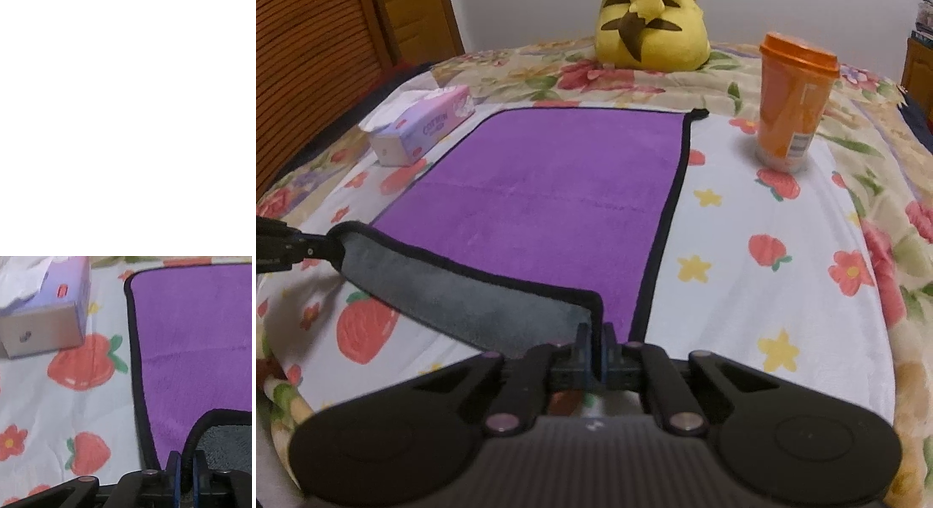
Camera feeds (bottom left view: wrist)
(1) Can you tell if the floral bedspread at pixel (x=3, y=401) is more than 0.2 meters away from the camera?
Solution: Yes
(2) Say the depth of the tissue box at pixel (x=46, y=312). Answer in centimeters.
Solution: Close to 27.4 centimeters.
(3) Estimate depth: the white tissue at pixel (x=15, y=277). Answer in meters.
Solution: That's 0.295 meters.
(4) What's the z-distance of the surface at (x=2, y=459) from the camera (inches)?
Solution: The depth is 8.8 inches.
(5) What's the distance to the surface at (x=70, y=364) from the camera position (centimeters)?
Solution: Close to 29.0 centimeters.
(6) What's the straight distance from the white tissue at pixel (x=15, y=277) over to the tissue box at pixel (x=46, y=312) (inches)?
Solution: Somewhere around 2.8 inches.
